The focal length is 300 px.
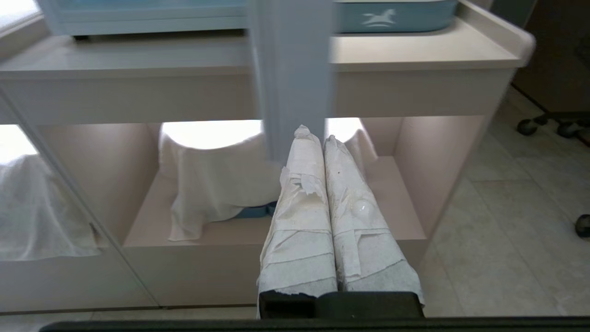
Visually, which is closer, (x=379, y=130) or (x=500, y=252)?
(x=379, y=130)

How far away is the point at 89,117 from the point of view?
0.53 metres

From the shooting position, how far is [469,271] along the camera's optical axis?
117.9cm

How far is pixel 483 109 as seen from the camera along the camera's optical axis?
0.55m

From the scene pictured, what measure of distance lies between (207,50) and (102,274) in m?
0.78

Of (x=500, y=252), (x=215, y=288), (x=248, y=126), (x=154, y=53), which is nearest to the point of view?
(x=154, y=53)

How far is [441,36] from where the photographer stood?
0.55 metres

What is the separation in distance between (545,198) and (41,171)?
1.99m

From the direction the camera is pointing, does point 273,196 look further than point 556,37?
No

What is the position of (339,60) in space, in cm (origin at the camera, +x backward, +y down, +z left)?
(-47.6, -16.8, -6.8)

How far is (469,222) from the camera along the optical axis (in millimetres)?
1338

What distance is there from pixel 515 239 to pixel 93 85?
1.57m

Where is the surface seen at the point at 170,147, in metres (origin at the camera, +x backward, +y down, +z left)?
(-0.780, -0.050, 0.331)

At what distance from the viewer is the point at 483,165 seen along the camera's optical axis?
1593mm

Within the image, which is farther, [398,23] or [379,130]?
[379,130]

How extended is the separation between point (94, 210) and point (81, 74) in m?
0.38

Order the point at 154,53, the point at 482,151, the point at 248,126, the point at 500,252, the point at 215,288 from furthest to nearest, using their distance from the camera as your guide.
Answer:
1. the point at 482,151
2. the point at 500,252
3. the point at 215,288
4. the point at 248,126
5. the point at 154,53

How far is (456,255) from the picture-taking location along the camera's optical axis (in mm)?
1225

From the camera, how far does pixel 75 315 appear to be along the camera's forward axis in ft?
3.43

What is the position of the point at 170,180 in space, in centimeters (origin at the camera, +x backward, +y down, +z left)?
(-97.8, 4.6, 41.4)

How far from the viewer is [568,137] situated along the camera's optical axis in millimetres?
1773

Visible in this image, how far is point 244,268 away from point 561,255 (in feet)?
4.31

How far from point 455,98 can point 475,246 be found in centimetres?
97.8
